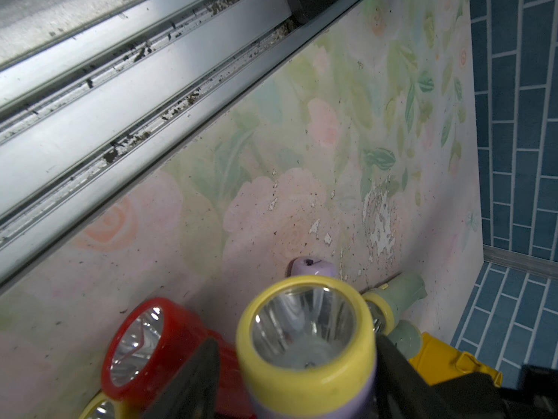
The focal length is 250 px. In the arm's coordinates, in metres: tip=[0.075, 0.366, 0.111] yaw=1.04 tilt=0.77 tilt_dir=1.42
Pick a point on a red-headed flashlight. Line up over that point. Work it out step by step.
Red-headed flashlight: pixel (147, 339)
Where the gripper would land: (189, 258)
Gap right in the image ≈ -0.034 m
Gap up in the image ≈ -0.022 m
Image right, in the arm's axes = (cos(yaw), sin(yaw)) = (cos(1.04), sin(1.04)) = (0.506, 0.862)
Image up, in the arm's axes = (-sin(yaw), cos(yaw)) = (-0.862, 0.506)
Move = gap right × image right + gap up × image up = -0.034 × (0.506, 0.862) + (-0.022) × (-0.862, 0.506) = (0.002, -0.040) m
Target = tip + move = (0.075, 0.366) + (0.002, -0.040) = (0.077, 0.326) m
Distance to move = √(0.002² + (-0.040)²) = 0.040 m
Lined up to begin with (within 0.02 m)? 0.040 ≥ 0.02, so no
